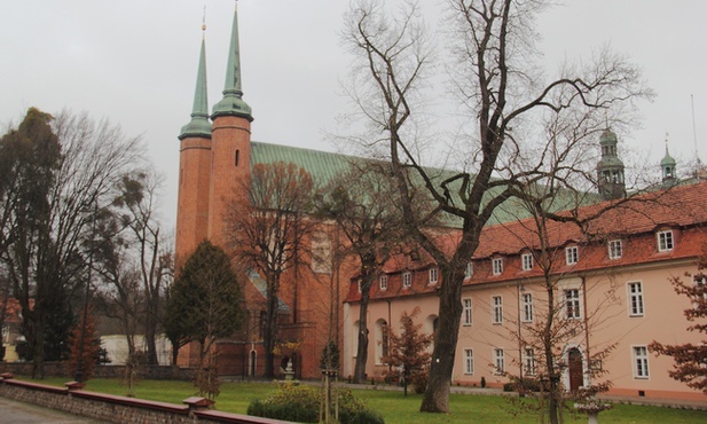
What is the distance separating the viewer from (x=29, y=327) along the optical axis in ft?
125

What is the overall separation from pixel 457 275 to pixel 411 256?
5.22 meters

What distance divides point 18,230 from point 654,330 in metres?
28.4

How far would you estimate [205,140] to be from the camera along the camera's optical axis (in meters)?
54.0

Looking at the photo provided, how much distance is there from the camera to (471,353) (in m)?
37.2

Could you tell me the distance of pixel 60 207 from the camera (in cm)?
3366

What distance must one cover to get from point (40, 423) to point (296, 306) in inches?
1335

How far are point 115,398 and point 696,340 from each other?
67.9ft

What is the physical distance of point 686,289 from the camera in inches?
832

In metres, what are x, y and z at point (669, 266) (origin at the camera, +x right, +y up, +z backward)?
(12.34, -2.12, -27.17)

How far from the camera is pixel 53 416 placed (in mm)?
18109

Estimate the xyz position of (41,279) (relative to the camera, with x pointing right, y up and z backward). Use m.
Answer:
(-15.02, -3.23, -33.56)

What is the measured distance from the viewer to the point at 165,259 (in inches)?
2040

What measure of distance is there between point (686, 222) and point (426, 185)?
11813 mm

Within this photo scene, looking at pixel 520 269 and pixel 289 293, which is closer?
pixel 520 269

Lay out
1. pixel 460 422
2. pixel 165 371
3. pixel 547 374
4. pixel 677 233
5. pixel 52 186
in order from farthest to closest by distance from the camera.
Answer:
1. pixel 165 371
2. pixel 52 186
3. pixel 677 233
4. pixel 460 422
5. pixel 547 374

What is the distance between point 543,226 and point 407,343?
58.6 ft

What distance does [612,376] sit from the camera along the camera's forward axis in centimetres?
2872

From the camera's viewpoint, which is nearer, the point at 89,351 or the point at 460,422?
the point at 460,422

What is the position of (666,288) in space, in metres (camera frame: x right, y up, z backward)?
(12.26, -2.99, -27.28)

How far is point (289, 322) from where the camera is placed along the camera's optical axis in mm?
50469

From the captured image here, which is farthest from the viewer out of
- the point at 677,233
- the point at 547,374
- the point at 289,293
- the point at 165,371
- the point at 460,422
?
the point at 289,293

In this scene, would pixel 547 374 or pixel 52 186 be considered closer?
pixel 547 374
